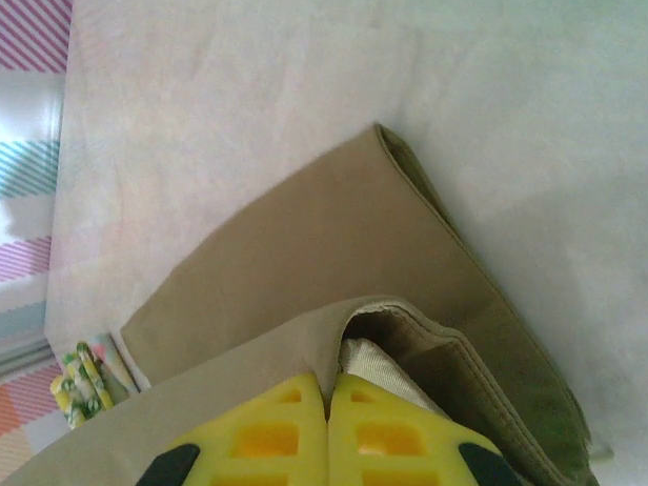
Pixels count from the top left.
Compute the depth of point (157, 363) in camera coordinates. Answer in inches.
14.3 in
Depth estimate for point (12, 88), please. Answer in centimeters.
39.5 cm
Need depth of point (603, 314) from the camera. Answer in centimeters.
14.3 cm
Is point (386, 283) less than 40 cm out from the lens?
yes
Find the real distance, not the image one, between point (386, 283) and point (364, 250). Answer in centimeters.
1.9 cm
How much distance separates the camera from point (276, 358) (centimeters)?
12.5 cm
